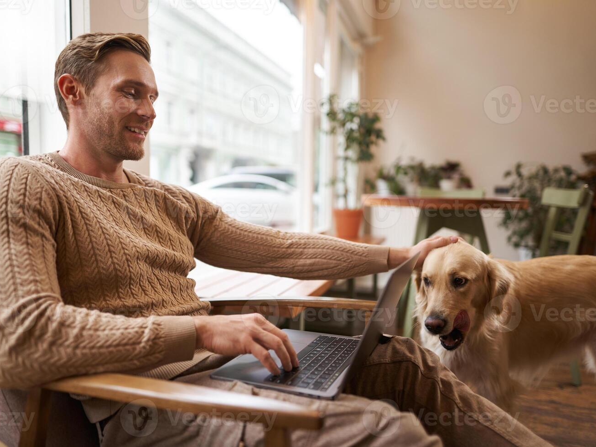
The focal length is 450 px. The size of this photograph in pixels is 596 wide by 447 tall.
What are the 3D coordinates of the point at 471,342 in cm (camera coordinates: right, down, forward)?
(60, 41, 156)

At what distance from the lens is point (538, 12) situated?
16.5 ft

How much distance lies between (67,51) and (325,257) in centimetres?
93

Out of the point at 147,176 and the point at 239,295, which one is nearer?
the point at 147,176

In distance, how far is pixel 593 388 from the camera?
2444 millimetres

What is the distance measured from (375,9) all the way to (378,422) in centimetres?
573

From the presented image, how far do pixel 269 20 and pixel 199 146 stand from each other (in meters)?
1.21

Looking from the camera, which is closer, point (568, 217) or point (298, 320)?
point (298, 320)

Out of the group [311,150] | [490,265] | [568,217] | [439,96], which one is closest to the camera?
[490,265]

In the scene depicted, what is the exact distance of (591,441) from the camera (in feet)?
6.09

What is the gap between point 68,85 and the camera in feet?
3.74

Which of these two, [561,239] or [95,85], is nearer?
[95,85]

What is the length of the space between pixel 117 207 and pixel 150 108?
292mm

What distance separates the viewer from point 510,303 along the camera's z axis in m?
1.54

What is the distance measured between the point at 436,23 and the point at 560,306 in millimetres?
4650

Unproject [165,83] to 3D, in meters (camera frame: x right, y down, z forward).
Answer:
(-0.66, -0.70, 2.22)

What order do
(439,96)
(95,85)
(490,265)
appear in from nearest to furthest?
(95,85) → (490,265) → (439,96)

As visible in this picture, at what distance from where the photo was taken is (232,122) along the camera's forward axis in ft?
9.54

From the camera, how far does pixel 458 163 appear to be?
525cm

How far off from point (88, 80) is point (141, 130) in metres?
0.18

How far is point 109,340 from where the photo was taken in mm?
779

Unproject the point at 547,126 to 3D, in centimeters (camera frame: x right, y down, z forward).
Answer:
(278, -108, 502)

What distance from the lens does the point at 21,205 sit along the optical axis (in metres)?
0.86
